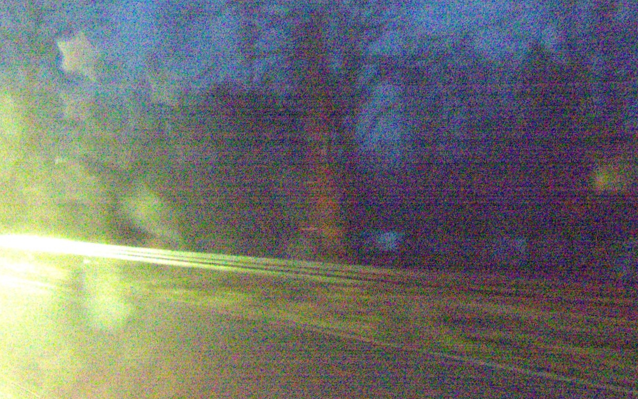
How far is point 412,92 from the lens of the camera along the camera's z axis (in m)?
12.1

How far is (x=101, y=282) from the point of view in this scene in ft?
36.8

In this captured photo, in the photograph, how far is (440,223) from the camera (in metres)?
42.1

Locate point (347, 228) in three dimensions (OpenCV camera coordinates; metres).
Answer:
(2.07, 2.04, 38.79)

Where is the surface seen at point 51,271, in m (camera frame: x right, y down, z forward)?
(-6.49, 1.71, 12.88)

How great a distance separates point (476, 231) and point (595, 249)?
2096 cm

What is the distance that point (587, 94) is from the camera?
32.8 meters

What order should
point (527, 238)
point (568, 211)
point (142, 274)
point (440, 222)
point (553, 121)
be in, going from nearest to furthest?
point (142, 274) → point (553, 121) → point (568, 211) → point (440, 222) → point (527, 238)

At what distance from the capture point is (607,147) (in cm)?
3054

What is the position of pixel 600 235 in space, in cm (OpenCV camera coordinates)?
(1704, 209, 3186)

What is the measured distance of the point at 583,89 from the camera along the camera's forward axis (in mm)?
32563

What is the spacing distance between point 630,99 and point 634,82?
102 cm

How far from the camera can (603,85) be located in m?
31.4

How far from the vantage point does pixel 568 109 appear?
112ft

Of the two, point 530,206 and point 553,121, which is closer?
point 553,121

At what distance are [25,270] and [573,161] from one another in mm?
32020

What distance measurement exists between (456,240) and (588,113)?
2270 centimetres

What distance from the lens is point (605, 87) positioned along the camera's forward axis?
37.6 meters

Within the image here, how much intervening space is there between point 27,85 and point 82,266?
64.5 ft

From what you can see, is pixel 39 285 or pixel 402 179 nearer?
pixel 39 285

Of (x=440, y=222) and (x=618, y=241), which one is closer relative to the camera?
(x=618, y=241)

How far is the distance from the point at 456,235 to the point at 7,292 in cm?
4761

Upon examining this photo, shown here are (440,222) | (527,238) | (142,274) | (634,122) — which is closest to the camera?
(142,274)
